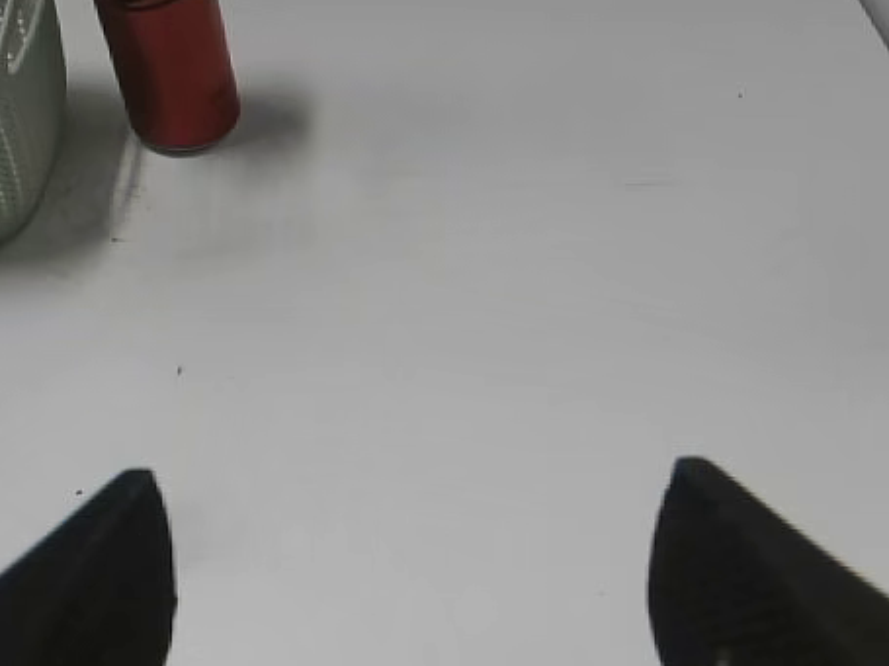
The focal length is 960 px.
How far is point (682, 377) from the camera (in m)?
0.405
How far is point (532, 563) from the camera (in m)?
0.356
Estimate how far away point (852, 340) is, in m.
0.413
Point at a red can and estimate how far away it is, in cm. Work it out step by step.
Location: (159, 26)
Edges: (106, 39), (218, 6)
Size in the image = sqrt((218 - 106)**2 + (39 - 6)**2) = 117 px
True size ~ 5.8 cm
Depth = focal length * true size / size in the image = 960 * 5.8 / 117 = 47.6 cm
